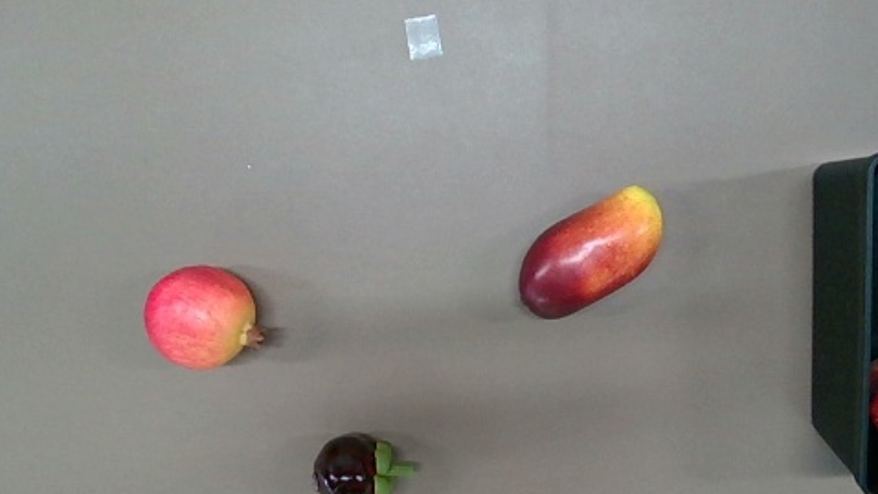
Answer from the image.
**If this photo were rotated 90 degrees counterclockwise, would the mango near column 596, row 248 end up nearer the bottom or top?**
Top

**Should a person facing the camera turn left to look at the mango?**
Yes

